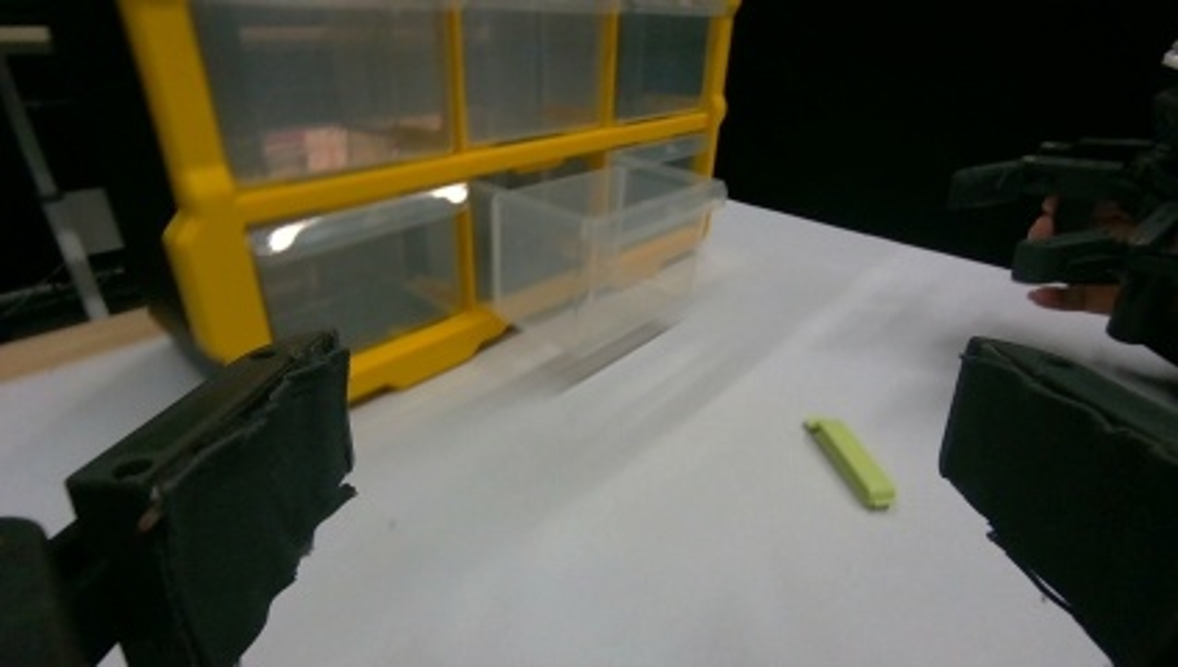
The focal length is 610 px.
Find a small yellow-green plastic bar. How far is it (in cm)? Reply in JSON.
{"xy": [873, 487], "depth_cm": 27.2}
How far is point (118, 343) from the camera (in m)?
0.375
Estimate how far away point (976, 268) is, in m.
0.529
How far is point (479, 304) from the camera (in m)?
0.367
